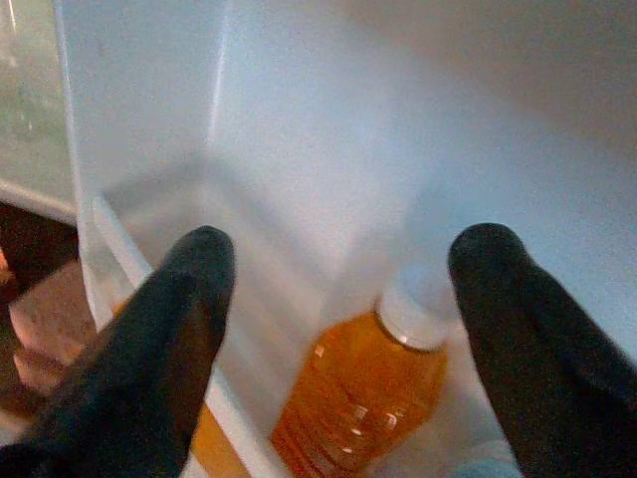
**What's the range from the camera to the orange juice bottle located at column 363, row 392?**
Around 15.6 cm

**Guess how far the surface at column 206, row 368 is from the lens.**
Around 7.7 cm

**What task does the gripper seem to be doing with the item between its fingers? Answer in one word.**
Grasping

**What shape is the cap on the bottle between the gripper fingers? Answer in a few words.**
a short cylinder

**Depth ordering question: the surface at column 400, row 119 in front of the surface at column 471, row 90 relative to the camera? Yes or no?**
No

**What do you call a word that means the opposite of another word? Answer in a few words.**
an antonym

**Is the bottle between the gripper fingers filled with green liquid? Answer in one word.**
No

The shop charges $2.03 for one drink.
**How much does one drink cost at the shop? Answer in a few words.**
$2.03

